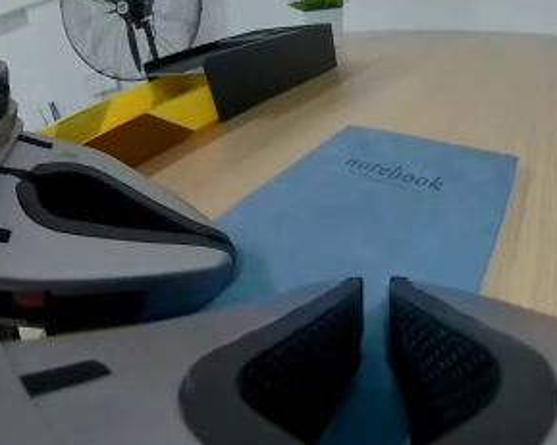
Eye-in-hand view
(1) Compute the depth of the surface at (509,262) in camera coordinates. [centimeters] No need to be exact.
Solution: approximately 11 cm
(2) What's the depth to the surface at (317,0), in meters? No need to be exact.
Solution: approximately 0.55 m
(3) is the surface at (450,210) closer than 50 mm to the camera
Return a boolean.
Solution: false
